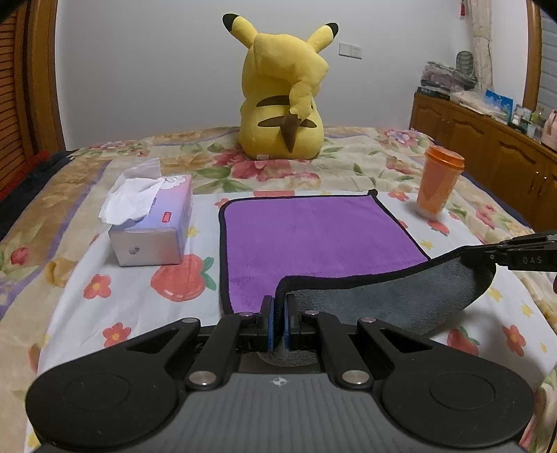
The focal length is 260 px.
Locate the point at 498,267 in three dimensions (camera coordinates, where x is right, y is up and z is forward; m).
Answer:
(0.378, -0.045, 0.331)

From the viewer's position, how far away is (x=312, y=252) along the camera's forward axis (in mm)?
332

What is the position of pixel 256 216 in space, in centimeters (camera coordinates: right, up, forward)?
(-3.8, 3.7, 39.1)

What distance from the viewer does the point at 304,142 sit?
617 mm

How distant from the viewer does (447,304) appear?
209mm

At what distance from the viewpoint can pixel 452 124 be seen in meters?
1.266

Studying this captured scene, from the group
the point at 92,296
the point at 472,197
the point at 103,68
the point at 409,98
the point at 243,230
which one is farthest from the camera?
the point at 409,98

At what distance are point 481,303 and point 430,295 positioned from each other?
0.150 m

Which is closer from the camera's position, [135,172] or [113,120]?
[135,172]

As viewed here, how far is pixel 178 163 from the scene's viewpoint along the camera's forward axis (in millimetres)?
623

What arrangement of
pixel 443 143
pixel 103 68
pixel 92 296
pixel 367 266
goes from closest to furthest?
pixel 92 296 → pixel 367 266 → pixel 103 68 → pixel 443 143

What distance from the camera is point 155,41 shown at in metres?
1.030

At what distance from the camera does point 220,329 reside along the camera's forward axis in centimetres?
8.8

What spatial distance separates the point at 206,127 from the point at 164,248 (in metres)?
1.404

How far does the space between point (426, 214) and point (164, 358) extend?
49.1 centimetres

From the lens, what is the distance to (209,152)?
2.246ft

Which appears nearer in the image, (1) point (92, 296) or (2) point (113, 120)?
(1) point (92, 296)

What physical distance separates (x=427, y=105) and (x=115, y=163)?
188.1 centimetres

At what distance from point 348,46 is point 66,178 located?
1.681m

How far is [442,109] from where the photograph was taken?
1309 mm

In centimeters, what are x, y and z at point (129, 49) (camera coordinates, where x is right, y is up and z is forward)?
(-89.2, 112.5, 100.8)

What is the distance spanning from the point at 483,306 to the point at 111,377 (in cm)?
38.8
